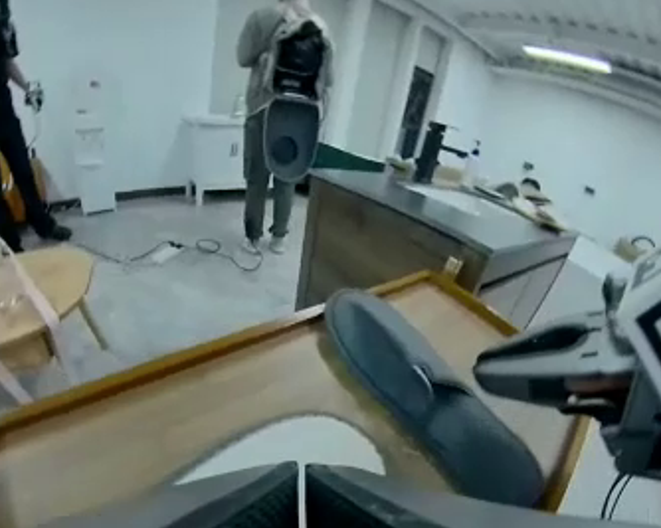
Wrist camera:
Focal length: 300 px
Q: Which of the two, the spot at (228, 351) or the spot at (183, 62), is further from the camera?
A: The spot at (183, 62)
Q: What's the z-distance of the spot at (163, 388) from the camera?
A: 0.20 meters
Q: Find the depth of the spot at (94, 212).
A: 2.15 meters
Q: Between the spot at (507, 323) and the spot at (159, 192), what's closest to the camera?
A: The spot at (507, 323)
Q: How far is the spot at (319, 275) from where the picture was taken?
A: 0.77 meters
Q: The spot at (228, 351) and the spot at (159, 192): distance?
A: 3.01 meters
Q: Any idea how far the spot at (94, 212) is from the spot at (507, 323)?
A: 2.92 meters
